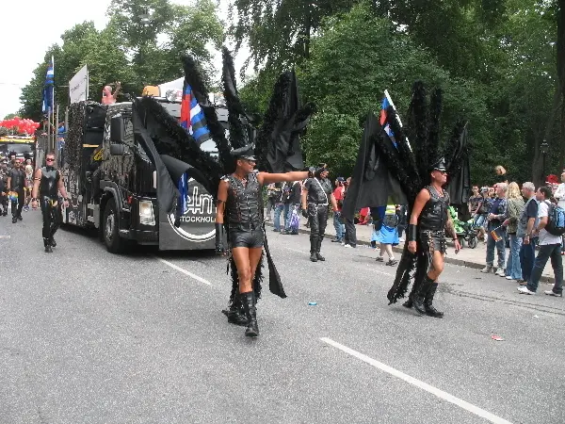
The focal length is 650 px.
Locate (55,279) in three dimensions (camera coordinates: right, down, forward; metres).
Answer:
(-3.43, 1.01, 9.84)

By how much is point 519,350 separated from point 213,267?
20.1ft

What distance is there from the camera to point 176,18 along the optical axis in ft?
191

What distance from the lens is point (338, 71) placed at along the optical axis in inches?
1051

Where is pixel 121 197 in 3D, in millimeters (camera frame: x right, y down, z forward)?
(-3097, -280, 12516)

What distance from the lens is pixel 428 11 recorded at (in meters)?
32.2

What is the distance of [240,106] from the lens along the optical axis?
293 inches

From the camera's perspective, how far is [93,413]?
450 cm

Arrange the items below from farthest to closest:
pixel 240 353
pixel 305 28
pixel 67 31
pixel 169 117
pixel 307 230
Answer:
pixel 67 31, pixel 305 28, pixel 307 230, pixel 169 117, pixel 240 353

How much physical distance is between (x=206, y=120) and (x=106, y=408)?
3.76 m

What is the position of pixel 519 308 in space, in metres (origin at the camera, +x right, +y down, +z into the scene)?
(3.37, 1.37, 9.29)

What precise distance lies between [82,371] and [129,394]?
73 cm

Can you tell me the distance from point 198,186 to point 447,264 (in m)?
6.33

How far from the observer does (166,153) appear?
303 inches

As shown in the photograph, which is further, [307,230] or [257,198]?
[307,230]

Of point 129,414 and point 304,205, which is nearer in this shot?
point 129,414

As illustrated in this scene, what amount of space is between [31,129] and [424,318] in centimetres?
4396

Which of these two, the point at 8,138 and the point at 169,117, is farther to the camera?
the point at 8,138

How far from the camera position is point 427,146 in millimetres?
7977

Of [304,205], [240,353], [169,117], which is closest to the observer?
[240,353]

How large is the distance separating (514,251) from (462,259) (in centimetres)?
308

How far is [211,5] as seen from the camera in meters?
56.8

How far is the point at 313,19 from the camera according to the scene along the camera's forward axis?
32.6 metres
